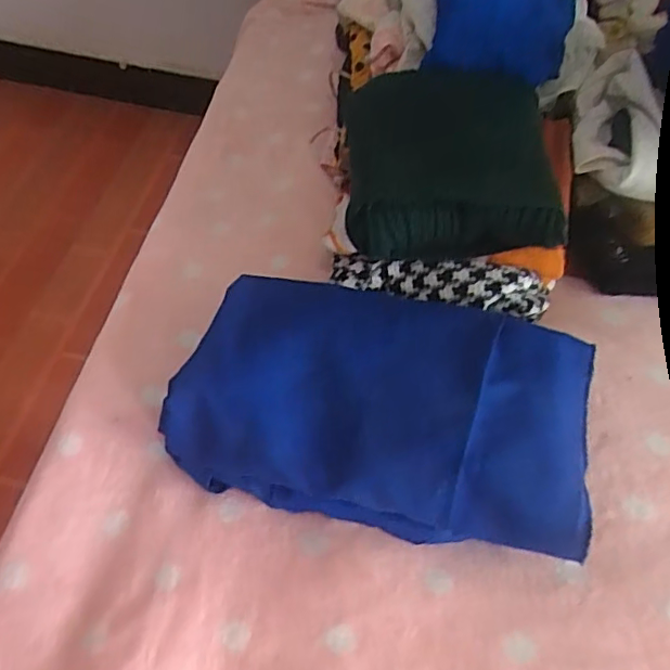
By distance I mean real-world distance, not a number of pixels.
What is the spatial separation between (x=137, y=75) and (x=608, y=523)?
1455 millimetres

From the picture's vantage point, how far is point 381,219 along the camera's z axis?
54.2cm

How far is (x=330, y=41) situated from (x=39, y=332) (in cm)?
75.7

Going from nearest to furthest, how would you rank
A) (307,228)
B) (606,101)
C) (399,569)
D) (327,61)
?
(399,569), (606,101), (307,228), (327,61)

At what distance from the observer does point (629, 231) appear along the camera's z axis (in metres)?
0.629

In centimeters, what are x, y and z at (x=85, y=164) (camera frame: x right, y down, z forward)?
(-63.1, -43.1, 156.0)

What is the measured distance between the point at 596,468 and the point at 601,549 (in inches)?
2.71

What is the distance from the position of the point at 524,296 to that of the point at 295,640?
0.361m

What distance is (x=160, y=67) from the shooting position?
4.893ft

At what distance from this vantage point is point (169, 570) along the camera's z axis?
51.5cm

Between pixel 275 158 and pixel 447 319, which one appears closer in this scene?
pixel 447 319

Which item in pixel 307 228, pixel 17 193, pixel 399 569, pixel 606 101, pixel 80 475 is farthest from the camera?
pixel 17 193

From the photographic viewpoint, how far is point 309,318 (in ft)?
1.766

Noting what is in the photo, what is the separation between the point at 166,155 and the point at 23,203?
1.119ft

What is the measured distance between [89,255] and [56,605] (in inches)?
38.09

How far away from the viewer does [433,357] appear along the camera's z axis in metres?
0.507

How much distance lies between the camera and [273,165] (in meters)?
0.790

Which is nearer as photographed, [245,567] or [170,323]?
[245,567]

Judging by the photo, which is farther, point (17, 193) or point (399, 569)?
point (17, 193)

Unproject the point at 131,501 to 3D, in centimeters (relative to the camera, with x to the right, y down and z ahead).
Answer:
(-18.2, 14.9, 55.4)

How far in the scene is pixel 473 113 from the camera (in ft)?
1.841

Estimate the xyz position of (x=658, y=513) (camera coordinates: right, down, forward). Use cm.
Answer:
(27.7, 15.2, 52.8)

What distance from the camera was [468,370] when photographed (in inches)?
19.77
